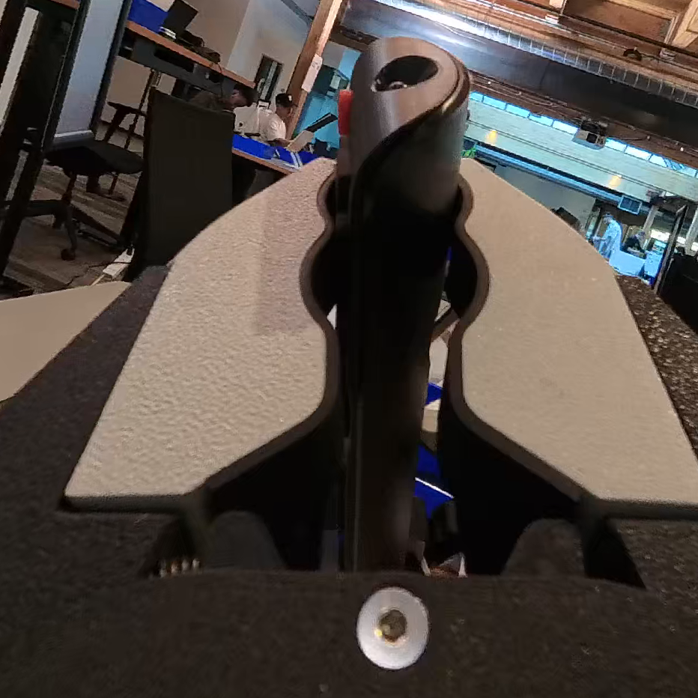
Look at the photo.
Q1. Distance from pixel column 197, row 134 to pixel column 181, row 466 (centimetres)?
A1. The distance from pixel column 181, row 466 to pixel column 197, row 134 is 160.5cm.

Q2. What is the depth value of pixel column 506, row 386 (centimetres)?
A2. Looking through the camera, pixel column 506, row 386 is about 7.7cm away.

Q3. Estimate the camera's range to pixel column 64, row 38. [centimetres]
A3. The range from the camera to pixel column 64, row 38 is 246.3cm.

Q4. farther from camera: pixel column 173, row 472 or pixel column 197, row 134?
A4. Between pixel column 173, row 472 and pixel column 197, row 134, the greater distance from the camera belongs to pixel column 197, row 134.

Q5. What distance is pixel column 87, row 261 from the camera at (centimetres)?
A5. By my estimate, pixel column 87, row 261 is 313.1cm from the camera.

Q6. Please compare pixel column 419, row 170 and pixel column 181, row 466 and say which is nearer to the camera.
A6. Pixel column 419, row 170 and pixel column 181, row 466 differ in depth, and the closer of them is pixel column 181, row 466.

